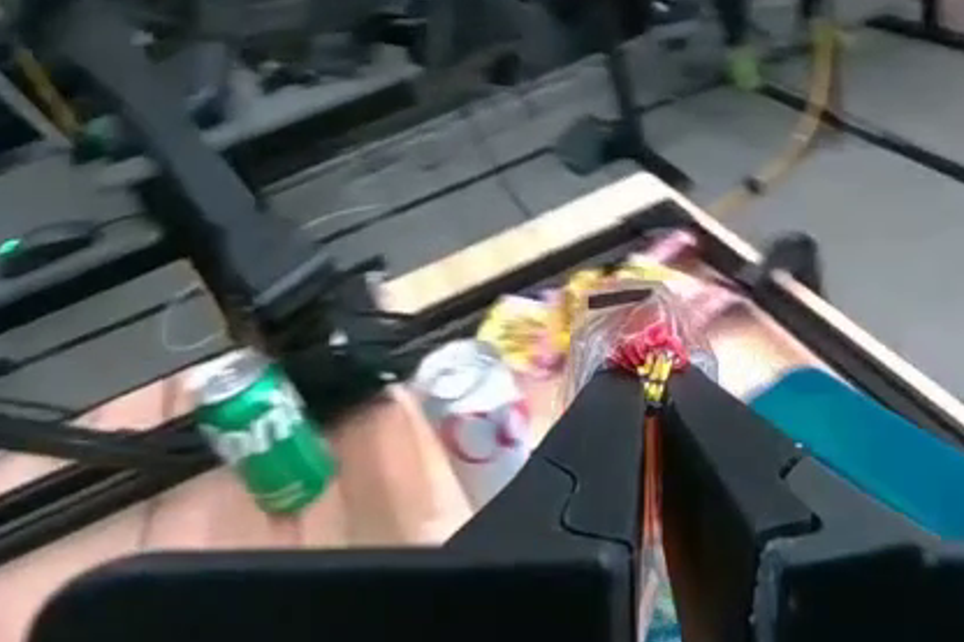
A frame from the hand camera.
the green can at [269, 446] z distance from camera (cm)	54
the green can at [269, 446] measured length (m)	0.13
